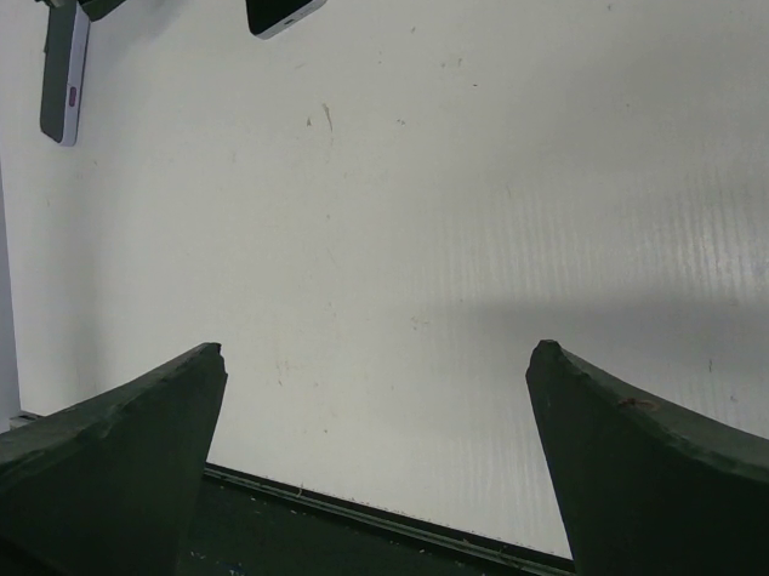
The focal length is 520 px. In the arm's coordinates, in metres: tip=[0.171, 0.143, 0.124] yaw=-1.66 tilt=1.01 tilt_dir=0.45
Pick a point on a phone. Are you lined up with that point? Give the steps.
Phone: pixel (275, 18)
Spot straight below the gripper: (537, 315)
Error right in the picture ≈ -0.172 m
Error up in the picture ≈ 0.177 m
Picture right, in the arm's axes = (cos(yaw), sin(yaw)) = (cos(-1.66), sin(-1.66)) = (-0.089, -0.996)
Picture up, in the arm's axes = (-sin(yaw), cos(yaw)) = (0.996, -0.089)
Move = error right * picture right + error up * picture up = -0.172 * (-0.089, -0.996) + 0.177 * (0.996, -0.089) = (0.192, 0.156) m
New position = tip + move = (0.171, 0.143) + (0.192, 0.156) = (0.363, 0.299) m
Distance to move = sqrt(0.192^2 + 0.156^2) = 0.247 m
Lined up (within 0.02 m)? 0.247 >= 0.02, so no
